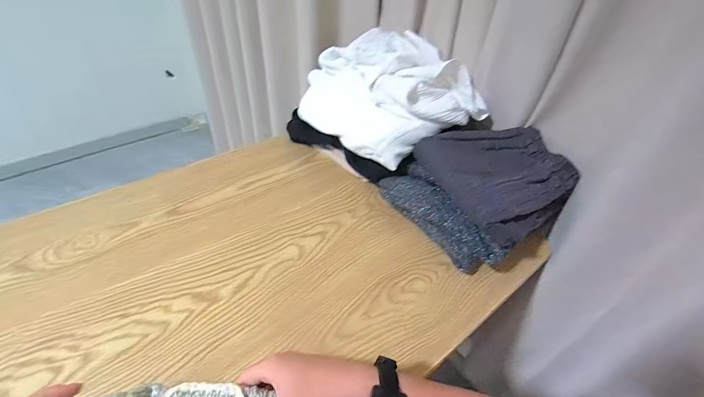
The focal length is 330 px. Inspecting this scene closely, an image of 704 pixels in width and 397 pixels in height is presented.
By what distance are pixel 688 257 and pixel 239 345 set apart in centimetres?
63.5

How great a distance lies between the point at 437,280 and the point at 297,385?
290mm

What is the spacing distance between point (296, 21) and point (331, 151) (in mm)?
365

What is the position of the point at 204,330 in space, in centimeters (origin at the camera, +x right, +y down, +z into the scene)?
(-20.0, 17.9, 44.5)

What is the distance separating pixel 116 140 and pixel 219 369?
1.88 m

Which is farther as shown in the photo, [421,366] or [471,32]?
[471,32]

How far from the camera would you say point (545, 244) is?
59.7 centimetres

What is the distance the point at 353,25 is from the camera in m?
0.78

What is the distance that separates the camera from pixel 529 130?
1.930ft

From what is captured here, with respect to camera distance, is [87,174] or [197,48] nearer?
[197,48]

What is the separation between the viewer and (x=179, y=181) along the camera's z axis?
65.7 centimetres

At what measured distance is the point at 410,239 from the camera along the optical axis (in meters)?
0.60

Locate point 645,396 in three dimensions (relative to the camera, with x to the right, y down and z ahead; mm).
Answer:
(524, 354, 585)

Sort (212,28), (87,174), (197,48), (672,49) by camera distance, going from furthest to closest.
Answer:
(87,174), (197,48), (212,28), (672,49)

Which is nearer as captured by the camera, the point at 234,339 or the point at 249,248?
the point at 234,339

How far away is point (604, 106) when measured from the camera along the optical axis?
50.3 centimetres

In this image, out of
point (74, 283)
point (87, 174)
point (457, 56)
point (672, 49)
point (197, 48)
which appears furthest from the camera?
point (87, 174)

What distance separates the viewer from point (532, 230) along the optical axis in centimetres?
55.6

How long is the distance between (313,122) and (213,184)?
0.788 feet

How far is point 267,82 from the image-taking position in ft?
3.32

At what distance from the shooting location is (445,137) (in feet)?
2.03

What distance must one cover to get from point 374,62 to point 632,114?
0.43 m

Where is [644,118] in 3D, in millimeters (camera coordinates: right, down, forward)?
(401, -110, 448)
